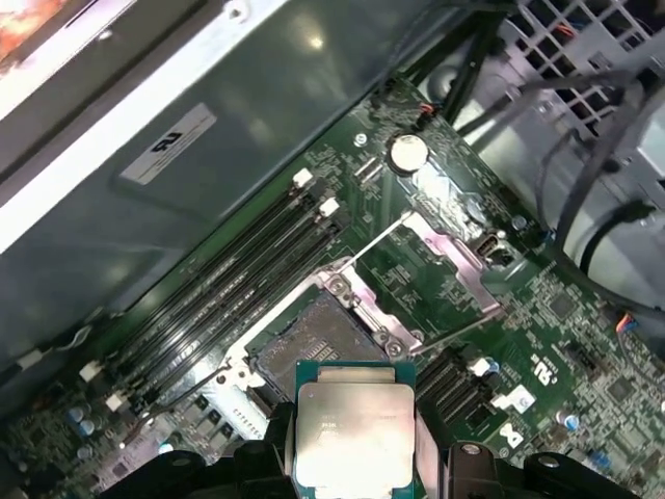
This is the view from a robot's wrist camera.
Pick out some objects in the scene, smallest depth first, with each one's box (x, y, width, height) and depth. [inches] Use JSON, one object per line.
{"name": "metal CPU socket", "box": [295, 383, 120, 116], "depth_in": 5.8}
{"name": "black cable", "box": [554, 82, 90, 169], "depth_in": 6.4}
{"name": "black cable", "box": [457, 71, 176, 66], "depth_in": 7.9}
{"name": "black cable", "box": [375, 0, 70, 103], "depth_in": 8.5}
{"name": "black cable", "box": [549, 246, 116, 75], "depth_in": 8.7}
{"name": "black RAM slot", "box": [455, 393, 35, 27], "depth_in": 8.8}
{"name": "black RAM slot", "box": [432, 378, 41, 35], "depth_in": 8.9}
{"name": "black RAM slot", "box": [440, 387, 41, 37], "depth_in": 8.9}
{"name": "black RAM slot", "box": [416, 348, 40, 50], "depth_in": 8.9}
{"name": "black RAM slot", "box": [417, 366, 44, 34], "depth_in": 8.9}
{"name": "green motherboard", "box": [0, 83, 665, 416], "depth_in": 9.1}
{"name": "black cable", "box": [617, 332, 48, 60], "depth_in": 9.2}
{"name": "black cable", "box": [440, 14, 65, 111], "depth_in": 9.5}
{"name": "black cable", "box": [580, 200, 76, 75], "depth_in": 9.6}
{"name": "black cable", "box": [403, 15, 76, 71], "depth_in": 9.8}

